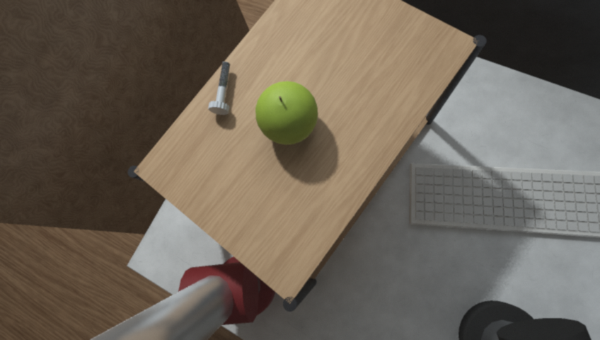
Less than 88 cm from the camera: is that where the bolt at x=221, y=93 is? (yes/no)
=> Yes
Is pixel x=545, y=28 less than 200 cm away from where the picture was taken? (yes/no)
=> Yes
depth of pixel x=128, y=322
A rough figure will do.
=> Approximately 32 cm
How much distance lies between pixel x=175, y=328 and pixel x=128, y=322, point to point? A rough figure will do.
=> Approximately 5 cm
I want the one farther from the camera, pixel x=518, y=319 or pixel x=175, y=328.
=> Pixel x=518, y=319
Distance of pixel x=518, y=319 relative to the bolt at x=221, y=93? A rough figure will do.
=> Approximately 65 cm
